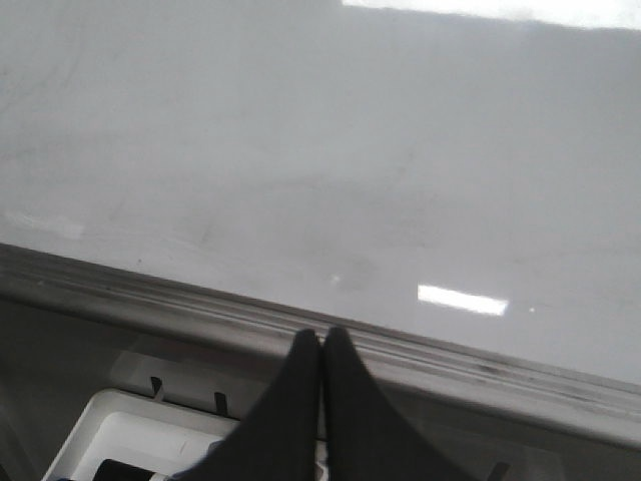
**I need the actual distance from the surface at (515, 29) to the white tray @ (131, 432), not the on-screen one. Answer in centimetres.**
29.8 cm.

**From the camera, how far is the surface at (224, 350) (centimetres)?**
17.9 cm.

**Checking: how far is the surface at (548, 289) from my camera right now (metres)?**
0.168 m.

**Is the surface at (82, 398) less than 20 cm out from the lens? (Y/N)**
N.

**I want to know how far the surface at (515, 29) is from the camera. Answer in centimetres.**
17.4 cm.

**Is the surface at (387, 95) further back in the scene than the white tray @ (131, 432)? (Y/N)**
N.

